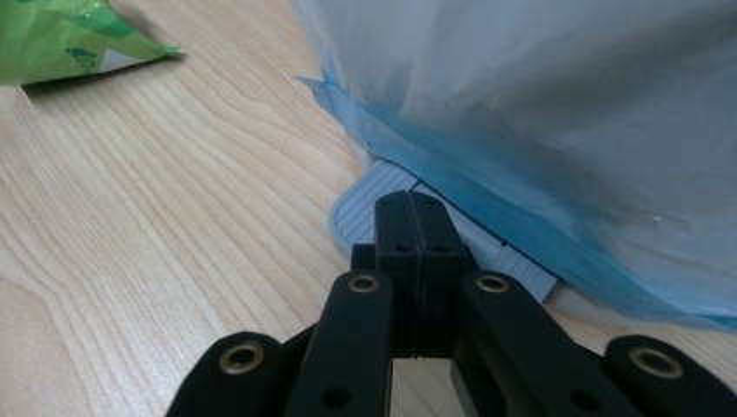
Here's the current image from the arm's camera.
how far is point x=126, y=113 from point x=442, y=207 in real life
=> about 0.184 m
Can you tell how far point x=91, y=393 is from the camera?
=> about 0.122 m
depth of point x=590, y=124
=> about 0.062 m
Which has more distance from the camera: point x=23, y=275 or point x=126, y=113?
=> point x=126, y=113
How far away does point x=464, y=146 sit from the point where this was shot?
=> about 0.088 m
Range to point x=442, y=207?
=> about 0.093 m
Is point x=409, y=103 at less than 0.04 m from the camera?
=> no
